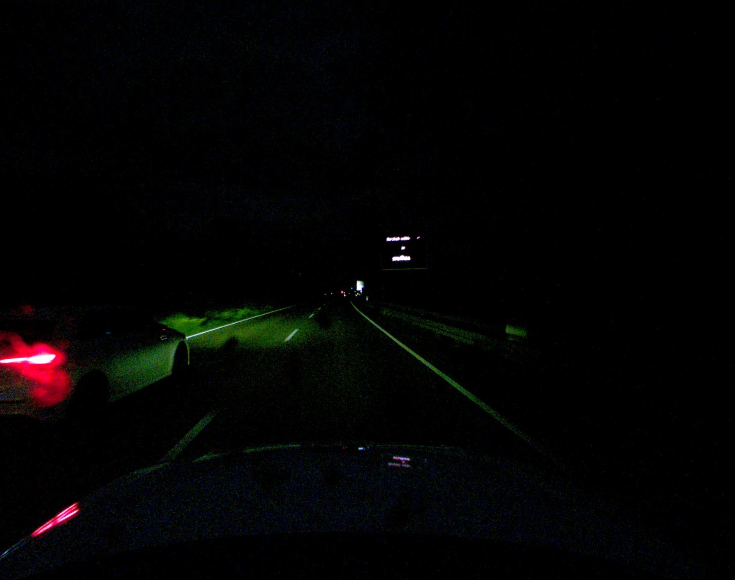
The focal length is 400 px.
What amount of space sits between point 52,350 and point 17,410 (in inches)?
27.4

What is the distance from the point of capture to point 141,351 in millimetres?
5414

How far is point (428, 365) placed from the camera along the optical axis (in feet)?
27.1

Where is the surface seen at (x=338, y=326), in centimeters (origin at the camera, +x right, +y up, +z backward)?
(-132, -164, -1778)

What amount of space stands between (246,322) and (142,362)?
15189 mm

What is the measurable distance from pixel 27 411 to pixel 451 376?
6130 mm

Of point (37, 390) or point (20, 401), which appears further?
point (37, 390)

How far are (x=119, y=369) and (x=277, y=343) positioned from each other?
7194mm

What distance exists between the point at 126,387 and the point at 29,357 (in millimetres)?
1833

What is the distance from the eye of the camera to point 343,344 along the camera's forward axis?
11644 mm

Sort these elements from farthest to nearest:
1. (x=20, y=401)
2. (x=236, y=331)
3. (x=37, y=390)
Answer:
(x=236, y=331) > (x=37, y=390) > (x=20, y=401)

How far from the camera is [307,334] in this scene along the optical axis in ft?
47.7

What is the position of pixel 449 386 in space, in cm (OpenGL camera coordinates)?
(128, -153, -651)

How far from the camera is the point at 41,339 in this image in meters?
3.48

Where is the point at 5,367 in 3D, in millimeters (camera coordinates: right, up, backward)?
(-3131, -672, -3162)

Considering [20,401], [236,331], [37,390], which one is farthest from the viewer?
[236,331]

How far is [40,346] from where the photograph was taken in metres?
3.59

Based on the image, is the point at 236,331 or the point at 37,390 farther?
the point at 236,331

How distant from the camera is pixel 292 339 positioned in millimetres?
12926

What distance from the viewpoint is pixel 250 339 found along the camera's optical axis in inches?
501

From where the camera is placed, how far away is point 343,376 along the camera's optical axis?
7143mm

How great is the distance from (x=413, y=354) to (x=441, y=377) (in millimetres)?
2664
